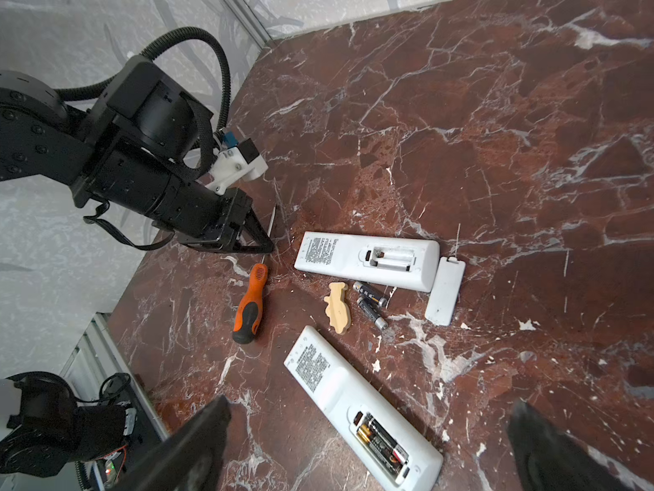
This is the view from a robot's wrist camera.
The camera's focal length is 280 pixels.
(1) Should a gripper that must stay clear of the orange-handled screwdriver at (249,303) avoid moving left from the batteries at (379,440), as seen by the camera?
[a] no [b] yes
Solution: [b] yes
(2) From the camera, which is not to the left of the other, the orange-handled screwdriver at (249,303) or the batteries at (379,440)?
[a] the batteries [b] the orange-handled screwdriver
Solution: [a] the batteries
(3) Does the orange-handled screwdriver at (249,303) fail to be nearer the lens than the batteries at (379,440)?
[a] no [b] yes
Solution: [b] yes
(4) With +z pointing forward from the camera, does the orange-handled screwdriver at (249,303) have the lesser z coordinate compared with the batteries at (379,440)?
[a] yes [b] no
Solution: [b] no
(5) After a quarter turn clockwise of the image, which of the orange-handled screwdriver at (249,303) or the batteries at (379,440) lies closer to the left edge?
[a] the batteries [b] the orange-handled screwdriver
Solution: [a] the batteries
